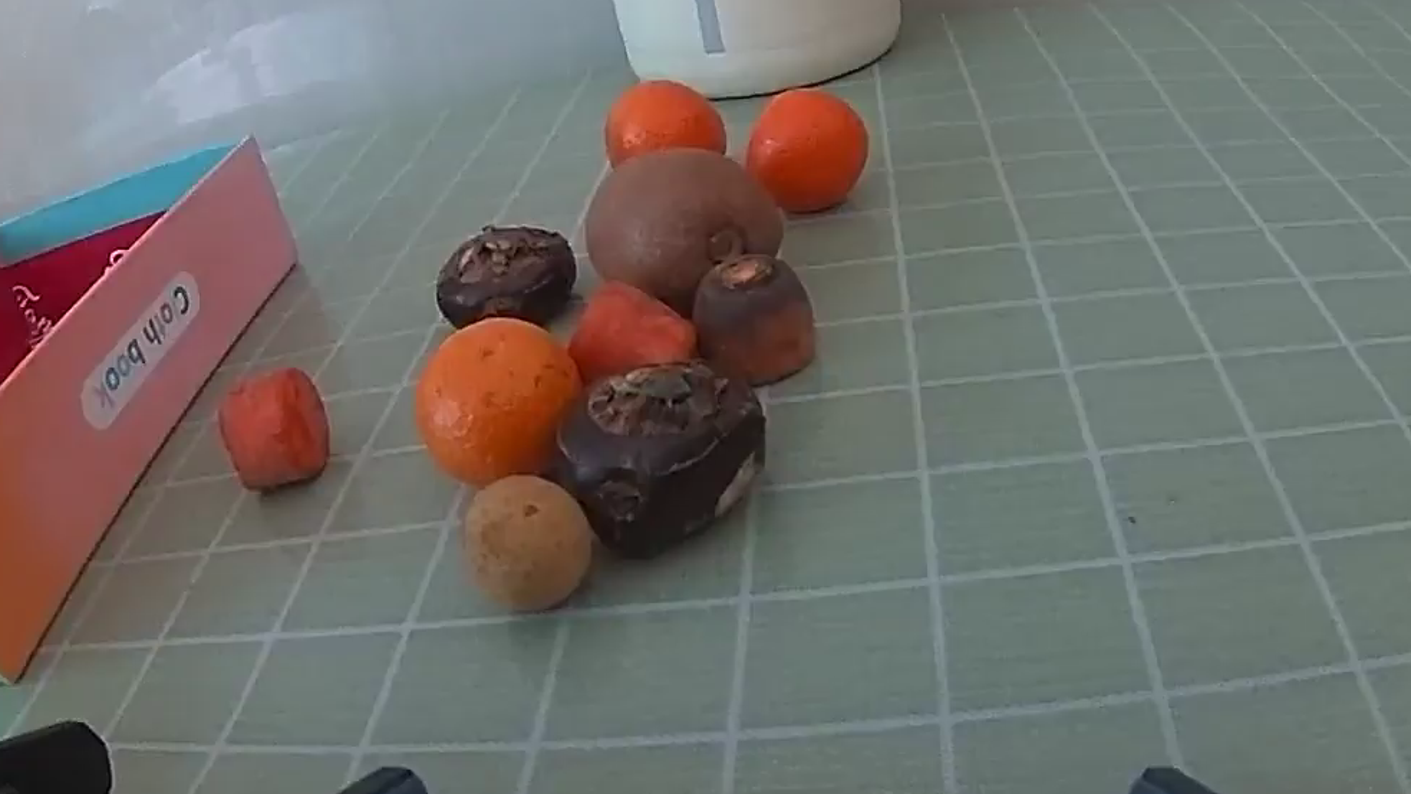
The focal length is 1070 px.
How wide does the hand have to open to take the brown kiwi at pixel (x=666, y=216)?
48 millimetres

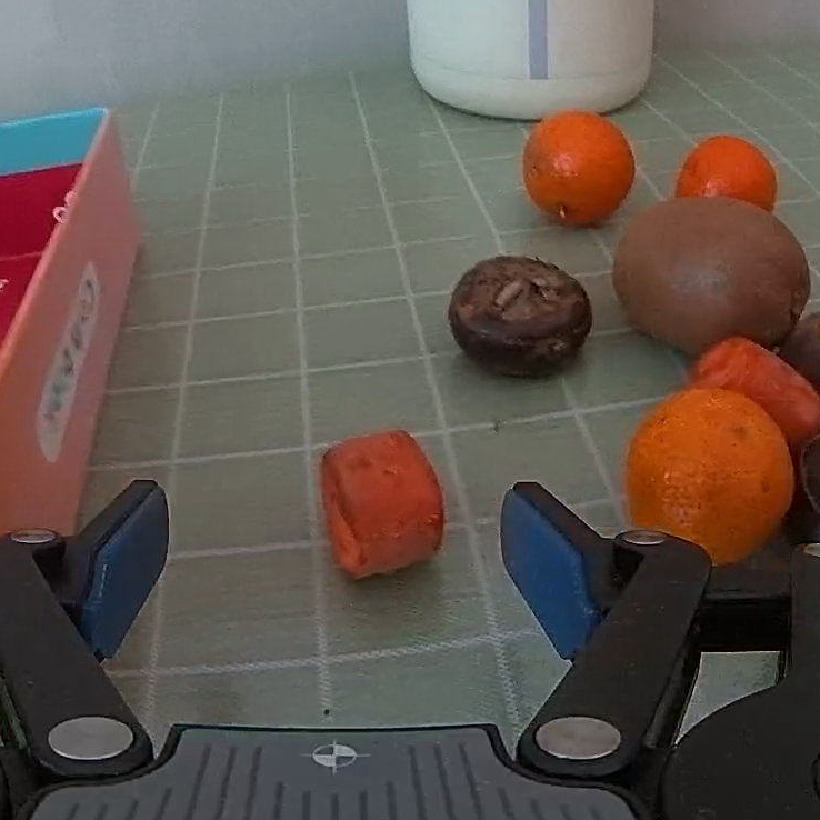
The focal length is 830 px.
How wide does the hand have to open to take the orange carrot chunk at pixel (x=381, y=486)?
25 millimetres

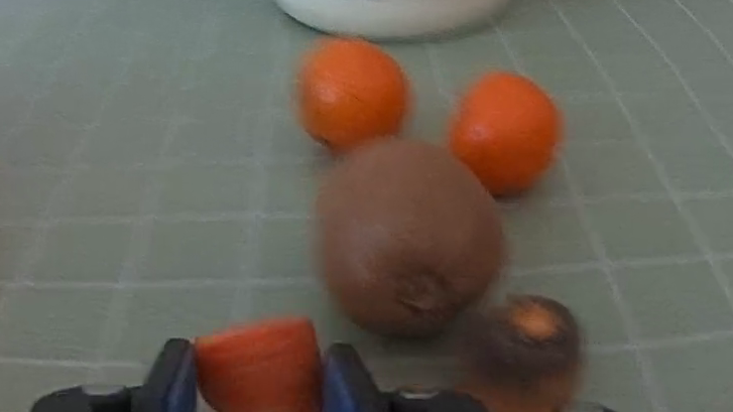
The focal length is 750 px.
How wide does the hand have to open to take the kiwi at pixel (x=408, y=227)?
48 millimetres

